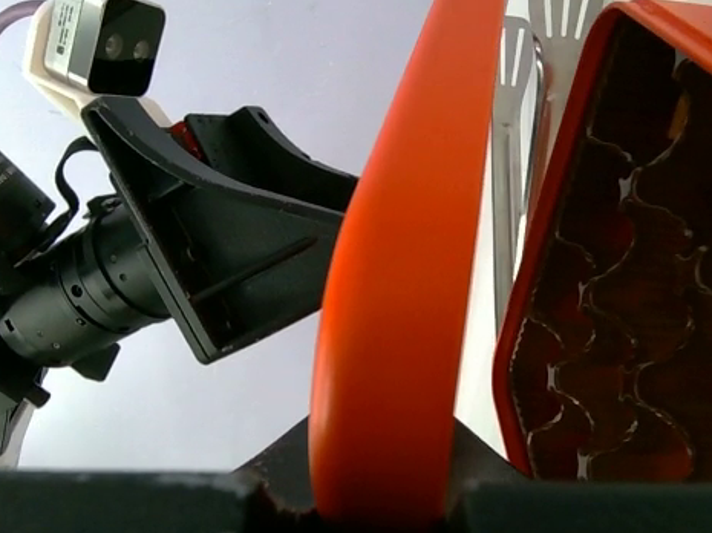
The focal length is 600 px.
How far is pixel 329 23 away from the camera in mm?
562

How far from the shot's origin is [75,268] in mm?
274

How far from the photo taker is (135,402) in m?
0.803

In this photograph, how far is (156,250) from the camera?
0.216 metres

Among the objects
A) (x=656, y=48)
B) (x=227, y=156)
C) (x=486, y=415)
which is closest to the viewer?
(x=656, y=48)

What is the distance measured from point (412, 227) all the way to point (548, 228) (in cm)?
17.8

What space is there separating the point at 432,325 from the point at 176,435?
33.29 inches

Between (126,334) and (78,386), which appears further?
(78,386)

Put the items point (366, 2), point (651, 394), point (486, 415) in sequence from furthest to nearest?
point (366, 2) → point (486, 415) → point (651, 394)

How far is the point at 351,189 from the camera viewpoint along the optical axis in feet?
1.001

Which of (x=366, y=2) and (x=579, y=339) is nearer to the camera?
(x=579, y=339)

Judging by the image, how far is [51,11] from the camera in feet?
0.825

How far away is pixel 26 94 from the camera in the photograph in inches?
23.31

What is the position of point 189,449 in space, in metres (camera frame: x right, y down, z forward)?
(-0.234, 0.258, 0.848)

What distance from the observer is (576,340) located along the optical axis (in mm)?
237

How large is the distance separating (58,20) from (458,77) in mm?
223

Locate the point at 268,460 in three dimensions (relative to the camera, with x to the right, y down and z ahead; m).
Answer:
(-0.012, 0.027, 0.082)

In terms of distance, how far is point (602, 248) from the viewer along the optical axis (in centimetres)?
22.2

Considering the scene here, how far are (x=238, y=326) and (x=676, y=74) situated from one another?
6.56 inches

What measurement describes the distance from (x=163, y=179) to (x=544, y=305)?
0.513 feet

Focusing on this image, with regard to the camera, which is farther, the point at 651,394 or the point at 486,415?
the point at 486,415

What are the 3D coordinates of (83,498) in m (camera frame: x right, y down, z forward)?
(-0.015, 0.013, 0.034)

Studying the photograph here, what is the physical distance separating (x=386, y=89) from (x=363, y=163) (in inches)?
3.14
